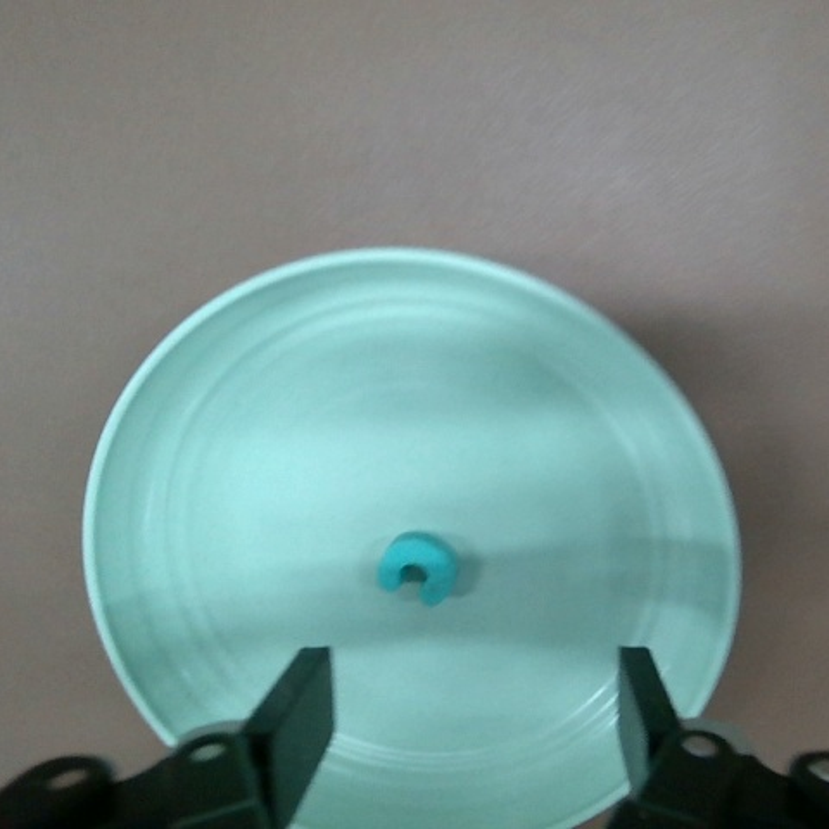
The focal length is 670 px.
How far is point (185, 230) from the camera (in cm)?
20.5
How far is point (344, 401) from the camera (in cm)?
20.8
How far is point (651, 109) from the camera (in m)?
0.192
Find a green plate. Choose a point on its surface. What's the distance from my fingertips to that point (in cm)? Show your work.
Where the fingertips would meet: pixel (474, 675), depth ~ 16.4 cm
Green plate: pixel (363, 398), depth ~ 20.7 cm
Forward = object depth - fingertip depth = 20.7 - 16.4 = 4.3 cm
Right of the fingertips ~ -3.7 cm
Down from the fingertips ~ -7.0 cm
Total distance = sqrt(forward**2 + right**2 + down**2) = sqrt(4.3**2 + (-3.7)**2 + (-7.0)**2) = 9.0 cm
